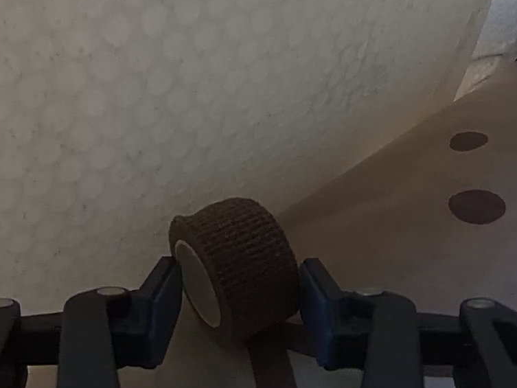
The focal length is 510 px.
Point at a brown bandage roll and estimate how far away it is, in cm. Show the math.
Pixel: (235, 258)
Endpoints: (214, 203), (260, 331)
Span in pixels = sqrt((260 - 214)^2 + (331 - 203)^2) = 136 px
Physical span: about 3.9 cm
Distance from the camera = focal length * physical span / span in pixels = 510 * 3.9 / 136 = 14.6 cm
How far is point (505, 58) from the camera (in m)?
0.32
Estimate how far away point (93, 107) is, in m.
0.12
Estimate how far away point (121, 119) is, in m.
0.13
